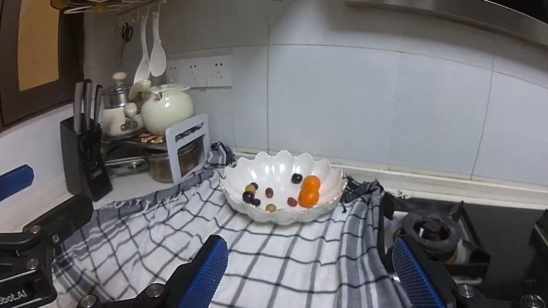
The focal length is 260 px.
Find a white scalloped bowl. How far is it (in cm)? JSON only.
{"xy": [270, 171], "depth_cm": 66.8}
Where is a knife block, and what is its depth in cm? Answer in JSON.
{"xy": [88, 141], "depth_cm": 46.6}
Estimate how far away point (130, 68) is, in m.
0.633
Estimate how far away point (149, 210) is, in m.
0.516
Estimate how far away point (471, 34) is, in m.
0.486
